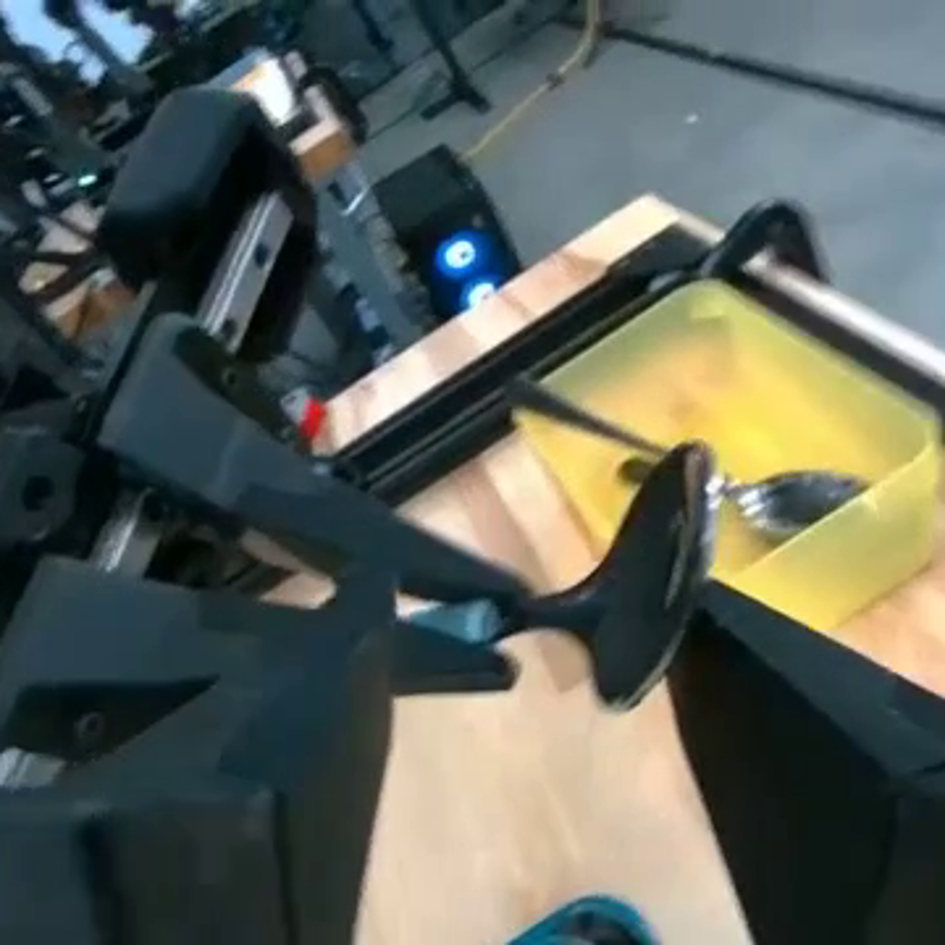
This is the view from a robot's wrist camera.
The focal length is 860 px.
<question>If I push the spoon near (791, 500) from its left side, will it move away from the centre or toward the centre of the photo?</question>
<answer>Away from the centre.</answer>
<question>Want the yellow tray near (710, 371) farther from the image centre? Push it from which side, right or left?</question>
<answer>Left.</answer>
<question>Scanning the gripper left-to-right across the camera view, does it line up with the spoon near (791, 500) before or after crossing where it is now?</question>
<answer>After.</answer>
